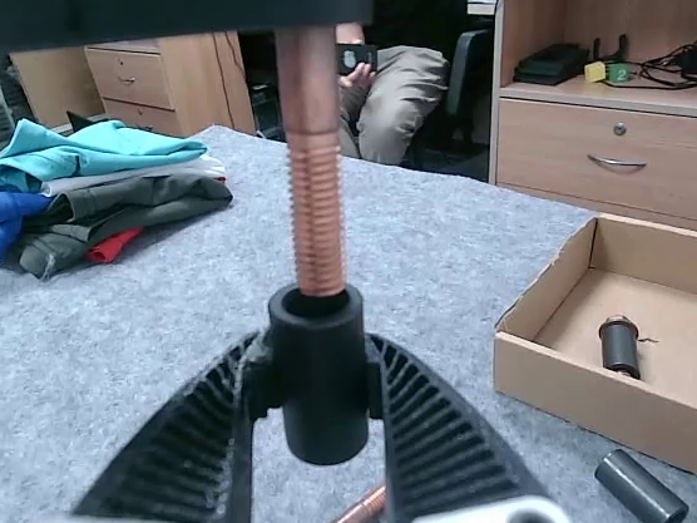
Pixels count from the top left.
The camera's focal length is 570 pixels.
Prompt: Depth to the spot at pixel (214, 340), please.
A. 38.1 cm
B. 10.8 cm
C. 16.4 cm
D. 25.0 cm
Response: A

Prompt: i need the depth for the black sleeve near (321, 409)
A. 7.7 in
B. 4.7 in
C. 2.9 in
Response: B

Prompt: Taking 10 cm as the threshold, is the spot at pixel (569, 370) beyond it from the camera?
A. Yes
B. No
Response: A

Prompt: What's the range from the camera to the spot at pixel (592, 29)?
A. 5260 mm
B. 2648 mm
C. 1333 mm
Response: C

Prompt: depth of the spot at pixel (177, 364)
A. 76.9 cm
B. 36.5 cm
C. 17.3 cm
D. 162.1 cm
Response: B

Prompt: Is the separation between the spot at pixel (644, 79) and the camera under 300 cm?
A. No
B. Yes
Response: B

